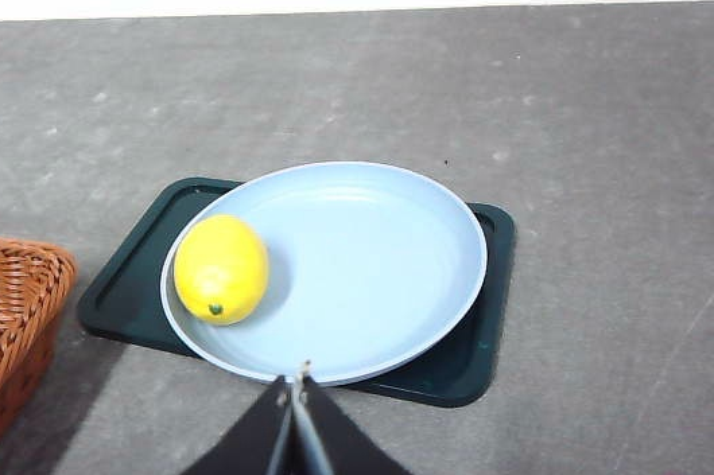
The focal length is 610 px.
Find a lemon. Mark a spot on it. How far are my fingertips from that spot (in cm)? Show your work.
Where the fingertips would meet: at (298, 419), depth ~ 12.3 cm
Lemon: at (220, 267), depth ~ 34.1 cm
Ahead = object depth - fingertip depth = 34.1 - 12.3 = 21.8 cm
Right of the fingertips ~ -4.2 cm
Down from the fingertips ~ -3.4 cm
Total distance = sqrt(ahead**2 + right**2 + down**2) = sqrt(21.8**2 + (-4.2)**2 + (-3.4)**2) = 22.5 cm
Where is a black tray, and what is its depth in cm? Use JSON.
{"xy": [474, 357], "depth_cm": 33.1}
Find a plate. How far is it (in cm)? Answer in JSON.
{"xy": [391, 256], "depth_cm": 39.0}
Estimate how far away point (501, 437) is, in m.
0.30
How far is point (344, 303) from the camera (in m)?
0.37
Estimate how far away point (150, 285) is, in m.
0.42
